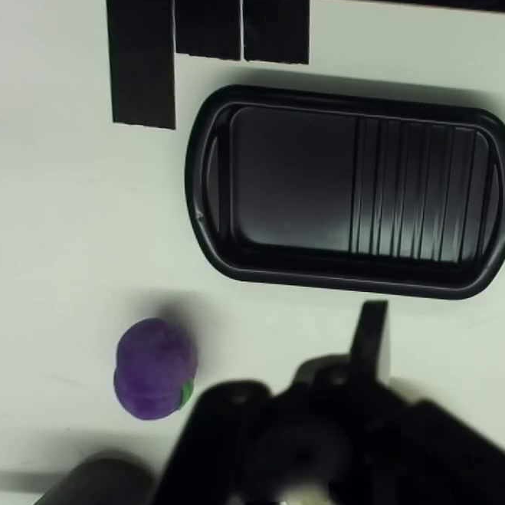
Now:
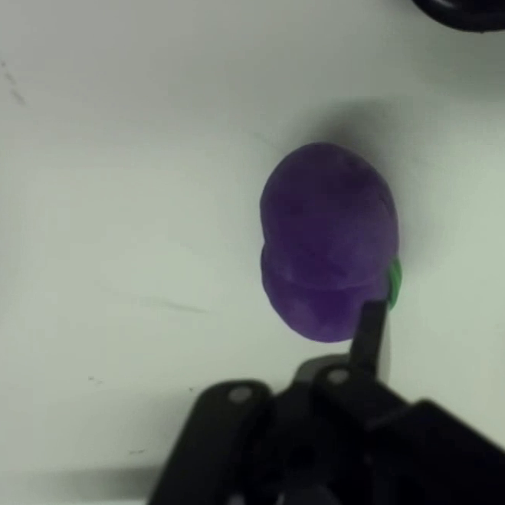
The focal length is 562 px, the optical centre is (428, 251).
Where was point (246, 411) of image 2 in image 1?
on the gripper
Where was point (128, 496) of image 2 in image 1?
[20, 489]
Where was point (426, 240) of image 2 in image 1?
[217, 365]
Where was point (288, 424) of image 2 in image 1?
on the gripper
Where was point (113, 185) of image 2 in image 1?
[40, 311]
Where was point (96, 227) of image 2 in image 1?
[26, 331]
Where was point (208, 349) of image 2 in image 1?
[83, 407]
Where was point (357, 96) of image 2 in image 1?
[185, 288]
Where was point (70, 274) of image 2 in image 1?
[4, 354]
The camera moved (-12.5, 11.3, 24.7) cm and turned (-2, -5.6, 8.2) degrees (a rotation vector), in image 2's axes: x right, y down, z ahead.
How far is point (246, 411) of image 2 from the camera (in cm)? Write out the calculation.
Same point in image 1: it moves with the camera, so can't triangulate
Depth ≈ 10.3 cm
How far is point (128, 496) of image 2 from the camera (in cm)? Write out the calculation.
Same point in image 1: (20, 489)
Lens distortion: small
Corrected for the turn = (20, 489) rotated by (2, 5.6, -8.2) degrees = (137, 501)
Shift in x = 137 − 128 = 9 px, too small to triangulate
Depth ≈ 36.2 cm
